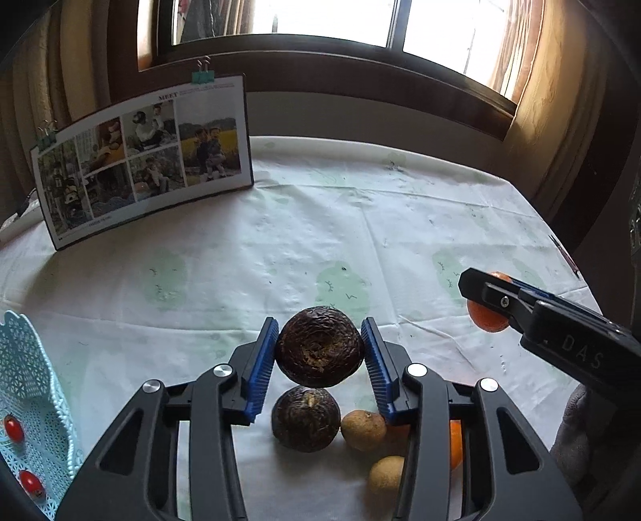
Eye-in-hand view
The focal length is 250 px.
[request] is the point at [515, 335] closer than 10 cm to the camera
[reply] no
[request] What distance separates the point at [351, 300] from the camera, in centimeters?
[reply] 19.7 cm
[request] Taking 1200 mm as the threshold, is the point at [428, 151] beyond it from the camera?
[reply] no
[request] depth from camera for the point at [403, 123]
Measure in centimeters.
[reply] 59.1 cm
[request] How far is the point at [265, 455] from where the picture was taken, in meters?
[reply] 0.113 m
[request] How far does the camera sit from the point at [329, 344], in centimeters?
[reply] 10.5 cm
